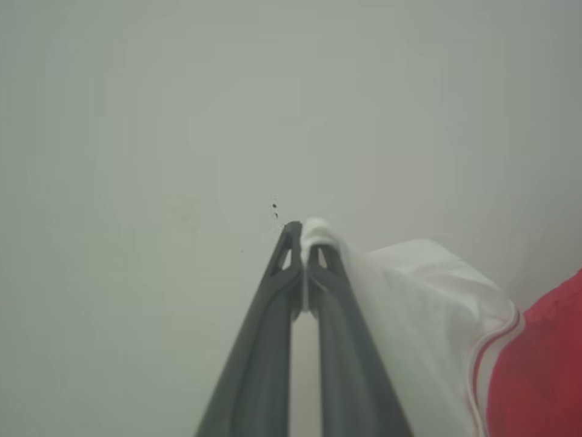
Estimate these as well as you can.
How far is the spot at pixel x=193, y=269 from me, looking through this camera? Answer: roughly 455 millimetres
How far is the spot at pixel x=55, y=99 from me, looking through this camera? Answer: roughly 397 millimetres
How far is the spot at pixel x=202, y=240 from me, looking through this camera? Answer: roughly 455 millimetres
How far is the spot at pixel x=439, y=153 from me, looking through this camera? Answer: roughly 436 millimetres
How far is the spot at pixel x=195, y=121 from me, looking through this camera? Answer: roughly 414 millimetres
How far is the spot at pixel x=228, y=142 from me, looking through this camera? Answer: roughly 415 millimetres
